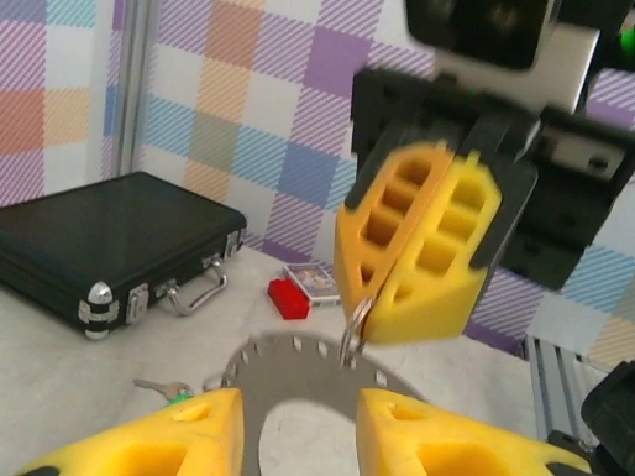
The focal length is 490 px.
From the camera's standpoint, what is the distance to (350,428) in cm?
47.0

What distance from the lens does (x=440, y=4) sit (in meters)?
0.141

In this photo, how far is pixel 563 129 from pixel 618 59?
9.3 centimetres

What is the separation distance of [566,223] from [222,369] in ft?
1.293

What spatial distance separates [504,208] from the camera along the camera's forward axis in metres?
0.150

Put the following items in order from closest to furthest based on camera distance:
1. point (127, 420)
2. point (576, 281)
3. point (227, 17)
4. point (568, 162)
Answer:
1. point (568, 162)
2. point (127, 420)
3. point (576, 281)
4. point (227, 17)

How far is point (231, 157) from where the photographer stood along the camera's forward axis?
2.689ft

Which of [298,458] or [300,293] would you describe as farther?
[300,293]

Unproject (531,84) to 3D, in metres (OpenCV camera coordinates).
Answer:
(0.075, -0.054, 0.172)

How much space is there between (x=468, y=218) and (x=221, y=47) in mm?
713

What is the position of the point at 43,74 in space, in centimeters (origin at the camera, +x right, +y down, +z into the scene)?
(-38.7, -23.1, 66.2)

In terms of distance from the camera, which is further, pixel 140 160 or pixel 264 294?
pixel 140 160

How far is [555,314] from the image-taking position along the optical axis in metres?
0.723

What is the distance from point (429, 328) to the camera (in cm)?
15.0

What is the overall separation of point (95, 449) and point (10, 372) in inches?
17.07

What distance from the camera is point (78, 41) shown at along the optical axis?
69.9 centimetres

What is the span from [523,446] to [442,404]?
0.509 meters

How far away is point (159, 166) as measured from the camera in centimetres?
86.7

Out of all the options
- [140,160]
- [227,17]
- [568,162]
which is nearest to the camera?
[568,162]

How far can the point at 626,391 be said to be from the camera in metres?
0.400

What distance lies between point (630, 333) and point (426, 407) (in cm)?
75.5

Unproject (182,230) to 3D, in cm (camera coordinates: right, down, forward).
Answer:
(-17.1, -0.9, 60.5)
